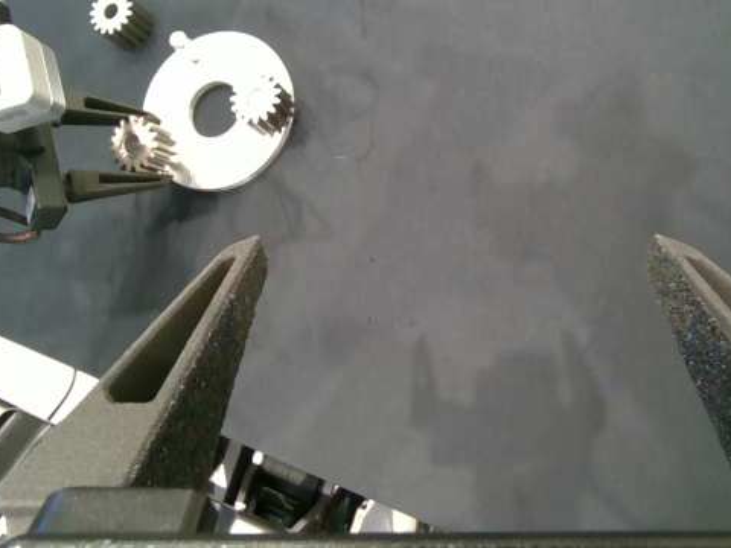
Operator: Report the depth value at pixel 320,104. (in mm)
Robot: 408 mm
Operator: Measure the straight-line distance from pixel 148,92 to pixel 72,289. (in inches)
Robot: 7.2 in
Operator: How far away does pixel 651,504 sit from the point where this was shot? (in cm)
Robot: 30.7 cm
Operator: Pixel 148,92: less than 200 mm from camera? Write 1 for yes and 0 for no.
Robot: 0
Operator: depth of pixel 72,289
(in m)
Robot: 0.451 m
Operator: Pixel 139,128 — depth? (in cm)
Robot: 40.3 cm
